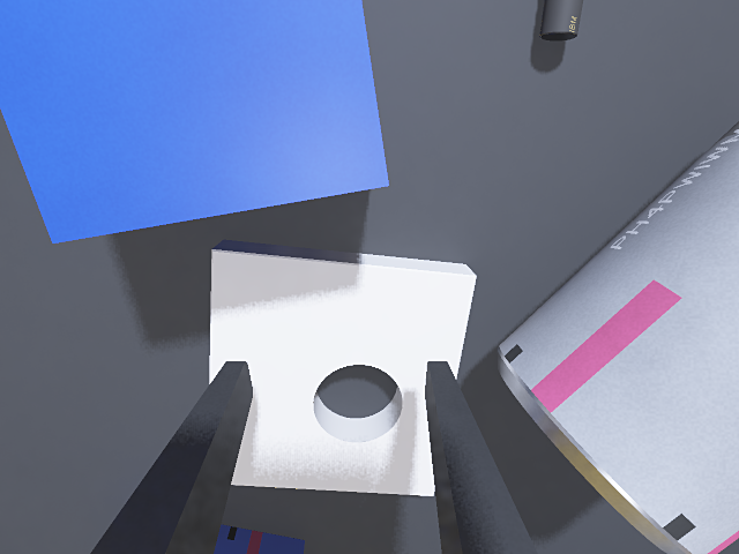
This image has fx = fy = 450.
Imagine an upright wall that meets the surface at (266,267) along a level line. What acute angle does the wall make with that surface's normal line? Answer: 0°
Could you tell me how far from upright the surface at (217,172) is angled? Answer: 90°
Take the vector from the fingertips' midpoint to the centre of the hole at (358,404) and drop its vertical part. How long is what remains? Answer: 2.4 cm
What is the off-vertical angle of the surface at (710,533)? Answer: 83°
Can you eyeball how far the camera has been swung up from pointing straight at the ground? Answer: 17°
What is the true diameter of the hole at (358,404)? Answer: 3.1 cm
